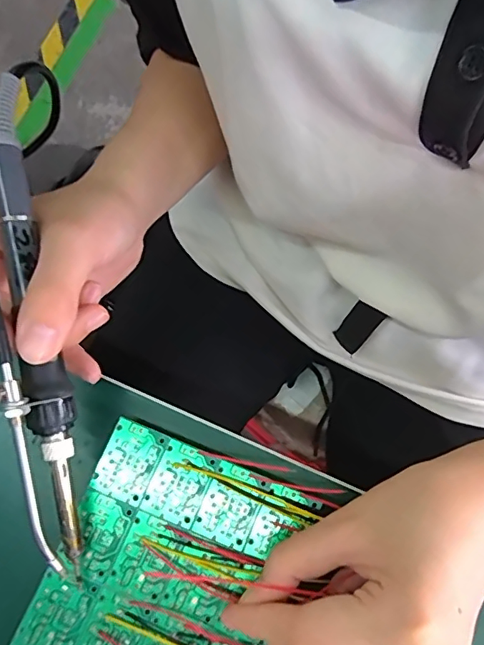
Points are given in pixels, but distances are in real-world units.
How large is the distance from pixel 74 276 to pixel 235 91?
129mm

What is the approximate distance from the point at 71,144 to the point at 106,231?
1034mm

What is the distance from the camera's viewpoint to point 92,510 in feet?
0.761

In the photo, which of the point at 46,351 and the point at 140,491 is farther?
the point at 140,491

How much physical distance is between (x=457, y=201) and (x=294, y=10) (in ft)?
0.352

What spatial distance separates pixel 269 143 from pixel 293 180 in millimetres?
24

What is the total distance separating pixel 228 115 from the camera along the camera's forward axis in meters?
0.293

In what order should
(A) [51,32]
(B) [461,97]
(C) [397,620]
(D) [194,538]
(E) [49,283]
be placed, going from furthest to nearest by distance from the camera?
(A) [51,32] → (D) [194,538] → (E) [49,283] → (B) [461,97] → (C) [397,620]

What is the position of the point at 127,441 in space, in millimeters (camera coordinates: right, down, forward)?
(-53, 56, 239)

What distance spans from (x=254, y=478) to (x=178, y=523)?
39mm

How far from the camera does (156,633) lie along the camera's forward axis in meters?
0.217

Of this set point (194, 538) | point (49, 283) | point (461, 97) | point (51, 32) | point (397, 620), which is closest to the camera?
point (397, 620)

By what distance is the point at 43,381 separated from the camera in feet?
0.700

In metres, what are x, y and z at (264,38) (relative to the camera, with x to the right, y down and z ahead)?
(0.010, -0.120, 0.226)

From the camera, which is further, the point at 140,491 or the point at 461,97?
the point at 140,491

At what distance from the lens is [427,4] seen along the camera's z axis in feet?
0.596

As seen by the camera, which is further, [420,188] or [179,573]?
[420,188]

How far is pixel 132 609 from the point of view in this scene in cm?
21.9

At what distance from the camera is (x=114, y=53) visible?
1228 millimetres

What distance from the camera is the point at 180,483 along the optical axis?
233 millimetres

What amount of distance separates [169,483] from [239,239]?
0.236 m

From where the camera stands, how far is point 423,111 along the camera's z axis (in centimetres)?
20.2

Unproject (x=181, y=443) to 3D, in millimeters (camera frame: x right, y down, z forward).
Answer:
(-28, 57, 238)
